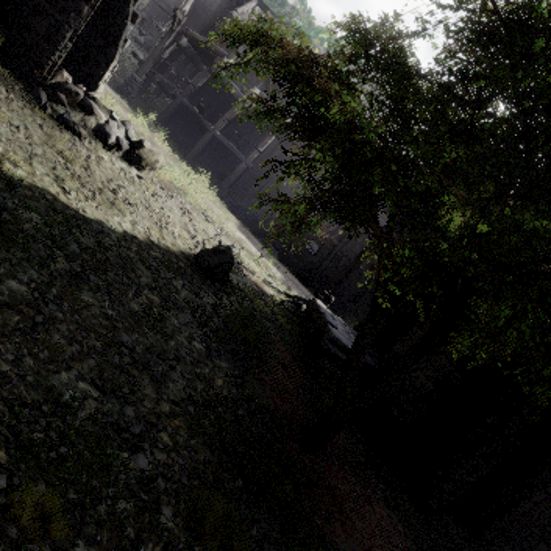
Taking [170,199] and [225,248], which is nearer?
[225,248]

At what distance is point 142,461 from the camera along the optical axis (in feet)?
20.3

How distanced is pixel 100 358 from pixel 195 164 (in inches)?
845

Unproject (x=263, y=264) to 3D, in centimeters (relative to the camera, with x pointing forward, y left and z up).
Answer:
(2066, 57, 41)

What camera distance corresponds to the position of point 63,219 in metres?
9.37

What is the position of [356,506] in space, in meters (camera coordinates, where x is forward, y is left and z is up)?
(10.12, -1.64, -4.75)

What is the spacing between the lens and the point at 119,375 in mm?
7212

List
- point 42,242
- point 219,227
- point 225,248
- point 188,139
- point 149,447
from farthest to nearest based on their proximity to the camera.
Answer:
point 188,139 → point 219,227 → point 225,248 → point 42,242 → point 149,447

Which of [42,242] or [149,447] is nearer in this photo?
[149,447]

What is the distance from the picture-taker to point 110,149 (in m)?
14.4

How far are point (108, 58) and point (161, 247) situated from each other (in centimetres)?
780

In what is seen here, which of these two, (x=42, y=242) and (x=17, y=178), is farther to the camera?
(x=17, y=178)

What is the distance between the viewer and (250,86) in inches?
1110

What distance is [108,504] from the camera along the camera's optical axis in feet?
17.2

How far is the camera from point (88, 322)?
7620mm

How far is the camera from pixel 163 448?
671cm

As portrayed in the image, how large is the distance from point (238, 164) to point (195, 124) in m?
3.90

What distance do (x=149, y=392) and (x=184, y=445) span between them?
0.98 metres

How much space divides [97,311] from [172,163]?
14656 mm

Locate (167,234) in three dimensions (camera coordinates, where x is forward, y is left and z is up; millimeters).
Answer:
(13643, 2996, 1088)

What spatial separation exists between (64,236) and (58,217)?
395 mm

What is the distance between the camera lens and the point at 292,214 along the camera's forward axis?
29.7 ft

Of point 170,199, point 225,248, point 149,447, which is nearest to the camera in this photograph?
point 149,447
